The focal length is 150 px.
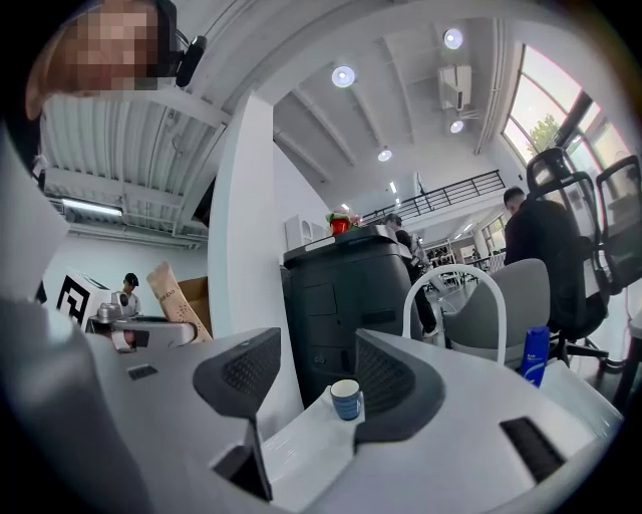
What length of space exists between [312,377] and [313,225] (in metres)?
2.108

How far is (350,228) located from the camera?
59.5 centimetres

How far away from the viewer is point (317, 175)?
19.943 feet

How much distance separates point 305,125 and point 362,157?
2.604 meters

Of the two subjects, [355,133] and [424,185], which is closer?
[355,133]

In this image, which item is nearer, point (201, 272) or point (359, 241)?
point (359, 241)

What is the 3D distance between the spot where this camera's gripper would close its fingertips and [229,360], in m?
0.066

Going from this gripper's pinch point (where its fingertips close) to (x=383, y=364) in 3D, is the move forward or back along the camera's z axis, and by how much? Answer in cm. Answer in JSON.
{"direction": "back", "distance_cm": 4.2}

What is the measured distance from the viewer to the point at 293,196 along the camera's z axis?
262.3 centimetres

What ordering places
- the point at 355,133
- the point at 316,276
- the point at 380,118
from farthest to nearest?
the point at 355,133, the point at 380,118, the point at 316,276

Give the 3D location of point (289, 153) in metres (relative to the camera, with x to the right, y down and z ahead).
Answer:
(-1.047, -3.565, 4.673)

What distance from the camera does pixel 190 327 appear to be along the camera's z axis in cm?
14.7

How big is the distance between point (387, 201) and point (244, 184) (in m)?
6.705

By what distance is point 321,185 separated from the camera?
21.832ft

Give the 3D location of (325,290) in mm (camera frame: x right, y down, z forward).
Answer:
(25, 143, 600)

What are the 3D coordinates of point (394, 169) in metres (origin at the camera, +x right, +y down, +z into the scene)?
(2.974, -3.392, 5.165)

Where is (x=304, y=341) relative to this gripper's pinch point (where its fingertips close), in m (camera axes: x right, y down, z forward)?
(-0.060, 0.336, 0.516)

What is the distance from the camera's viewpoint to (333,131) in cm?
422.2

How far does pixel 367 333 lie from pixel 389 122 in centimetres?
630.8

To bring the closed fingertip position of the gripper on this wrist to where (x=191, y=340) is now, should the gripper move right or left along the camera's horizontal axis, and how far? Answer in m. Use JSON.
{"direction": "left", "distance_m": 0.157}

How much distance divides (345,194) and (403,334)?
680.7 cm

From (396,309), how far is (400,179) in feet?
21.743

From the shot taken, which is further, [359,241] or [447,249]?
[447,249]

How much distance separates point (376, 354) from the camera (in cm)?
7.1

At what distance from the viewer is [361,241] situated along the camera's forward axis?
0.552m

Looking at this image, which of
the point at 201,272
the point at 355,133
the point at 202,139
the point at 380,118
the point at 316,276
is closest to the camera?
the point at 316,276

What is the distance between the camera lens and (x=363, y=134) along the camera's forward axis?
173.63 inches
